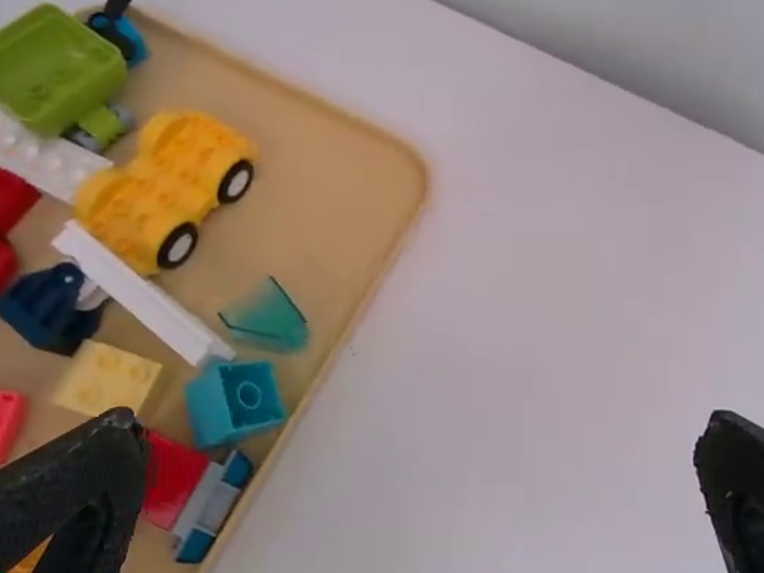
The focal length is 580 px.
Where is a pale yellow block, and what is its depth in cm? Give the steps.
Location: (108, 379)
Endpoints: (66, 370), (147, 397)
Apparent size = sqrt((147 - 66)^2 + (397 - 370)^2) = 85 px
Physical size ≈ 4.2 cm
Depth = focal length * physical size / apparent size = 580 * 4.2 / 85 = 28.7 cm
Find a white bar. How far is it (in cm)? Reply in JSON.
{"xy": [142, 293], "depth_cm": 26.4}
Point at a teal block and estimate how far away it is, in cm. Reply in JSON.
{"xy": [234, 401], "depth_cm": 26.8}
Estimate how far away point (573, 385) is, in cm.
31.0
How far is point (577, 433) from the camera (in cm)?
30.0
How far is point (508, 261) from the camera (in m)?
0.338
